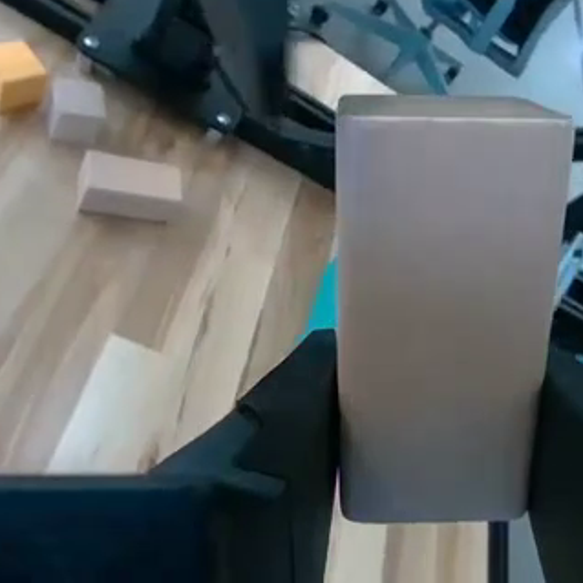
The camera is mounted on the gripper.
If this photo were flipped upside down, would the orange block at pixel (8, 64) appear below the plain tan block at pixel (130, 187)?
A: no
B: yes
B
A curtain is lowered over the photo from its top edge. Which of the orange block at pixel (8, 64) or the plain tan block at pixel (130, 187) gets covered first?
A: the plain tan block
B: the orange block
B
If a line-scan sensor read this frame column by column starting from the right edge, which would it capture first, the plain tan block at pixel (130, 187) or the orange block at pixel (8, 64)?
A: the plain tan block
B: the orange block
A
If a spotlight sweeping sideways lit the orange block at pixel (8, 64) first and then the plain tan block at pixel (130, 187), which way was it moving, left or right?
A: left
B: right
B
